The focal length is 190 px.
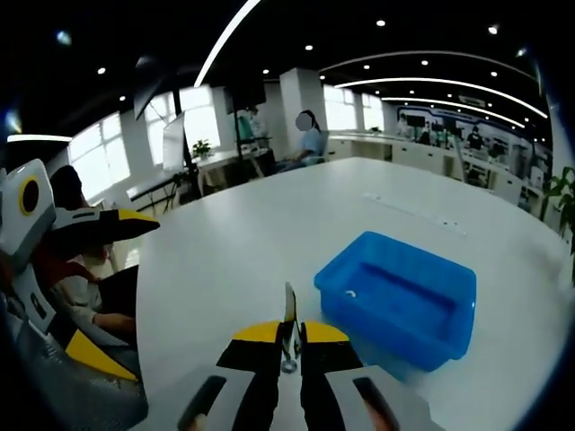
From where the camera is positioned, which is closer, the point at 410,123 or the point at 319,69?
the point at 319,69

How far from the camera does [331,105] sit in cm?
424.3

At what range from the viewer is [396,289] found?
0.210 meters

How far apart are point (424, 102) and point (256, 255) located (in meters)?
6.262

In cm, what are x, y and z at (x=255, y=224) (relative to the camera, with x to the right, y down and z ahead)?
(-7.6, -0.9, 41.3)

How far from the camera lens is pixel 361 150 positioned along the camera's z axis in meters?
2.945

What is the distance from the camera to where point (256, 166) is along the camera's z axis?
7.153 feet

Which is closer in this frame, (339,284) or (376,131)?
(339,284)

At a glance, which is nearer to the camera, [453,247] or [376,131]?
[453,247]

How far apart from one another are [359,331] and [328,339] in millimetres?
117

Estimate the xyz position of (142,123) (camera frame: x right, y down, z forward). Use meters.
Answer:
(-3.144, -2.248, 2.643)

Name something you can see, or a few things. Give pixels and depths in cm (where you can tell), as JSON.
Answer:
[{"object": "blue container", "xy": [422, 335], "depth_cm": 10.8}, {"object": "tweezers", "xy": [289, 310]}]

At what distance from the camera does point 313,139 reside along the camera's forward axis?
202.5cm

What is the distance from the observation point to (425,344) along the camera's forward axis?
10.5 centimetres

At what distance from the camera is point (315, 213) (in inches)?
17.02

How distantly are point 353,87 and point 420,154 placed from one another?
3.952 m

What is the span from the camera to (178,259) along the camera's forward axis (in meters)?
0.324

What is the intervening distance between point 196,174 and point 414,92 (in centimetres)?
605.4
